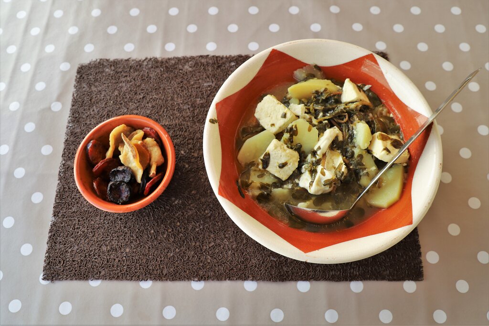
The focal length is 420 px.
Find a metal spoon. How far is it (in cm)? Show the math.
Location: (342, 213)
Opposite edges: (311, 222), (480, 69)
Size in the image = sqrt((480 - 311)^2 + (222 - 69)^2) = 228 px
Physical size ≈ 23.1 cm
Distance = focal length * physical size / size in the image = 420 * 23.1 / 228 = 42.6 cm
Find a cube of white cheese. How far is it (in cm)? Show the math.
Location: (324, 174)
Opposite edges: (306, 189), (342, 157)
Size in the image = sqrt((342 - 306)^2 + (189 - 157)^2) = 48 px
Physical size ≈ 4.9 cm
Distance = focal length * physical size / size in the image = 420 * 4.9 / 48 = 42.9 cm
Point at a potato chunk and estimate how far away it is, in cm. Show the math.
Location: (311, 88)
Opposite edges: (288, 91), (337, 86)
Size in the image = sqrt((337 - 288)^2 + (91 - 86)^2) = 49 px
Physical size ≈ 5.4 cm
Distance = focal length * physical size / size in the image = 420 * 5.4 / 49 = 46.3 cm
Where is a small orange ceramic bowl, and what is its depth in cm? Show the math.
Location: (103, 138)
Opposite edges: (78, 188), (168, 135)
Size in the image = sqrt((168 - 78)^2 + (188 - 135)^2) = 104 px
Physical size ≈ 11.5 cm
Distance = focal length * physical size / size in the image = 420 * 11.5 / 104 = 46.4 cm
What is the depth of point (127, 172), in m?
0.45
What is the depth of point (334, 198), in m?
0.44
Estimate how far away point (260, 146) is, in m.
0.45
